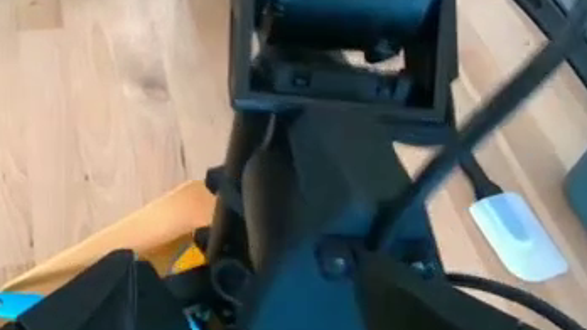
Operator: What's the distance from my viewpoint to the spot at pixel x=255, y=90 in inches?
Robot: 8.1 inches
Operator: Give me the range from the camera to the spot at pixel x=476, y=17. Use inches.
Robot: 27.6 inches
Operator: In three-dimensional space, how far apart are the spot at pixel x=88, y=123 and the spot at pixel x=183, y=280 in inches?
Robot: 11.1 inches
